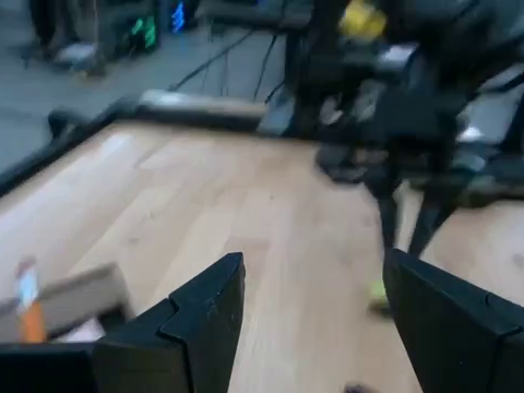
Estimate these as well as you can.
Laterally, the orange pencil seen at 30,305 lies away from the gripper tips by 128 mm to the left.
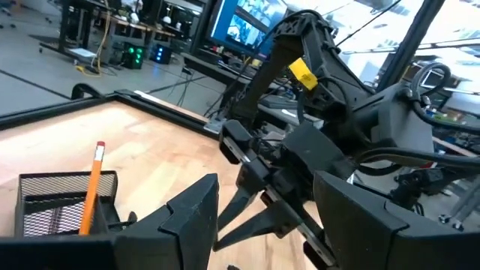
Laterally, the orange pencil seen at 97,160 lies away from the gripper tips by 147 mm to the left.
